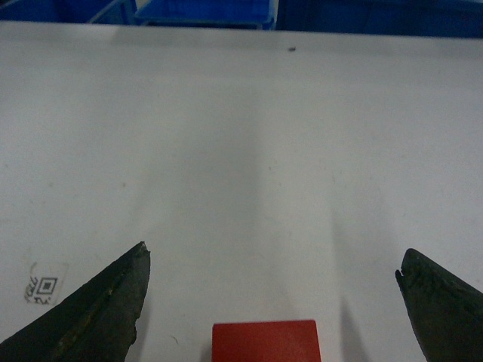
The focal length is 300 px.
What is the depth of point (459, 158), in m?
0.188
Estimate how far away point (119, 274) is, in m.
0.082
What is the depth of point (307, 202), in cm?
16.9
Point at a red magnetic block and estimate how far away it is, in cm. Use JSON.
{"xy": [290, 341], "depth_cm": 9.6}
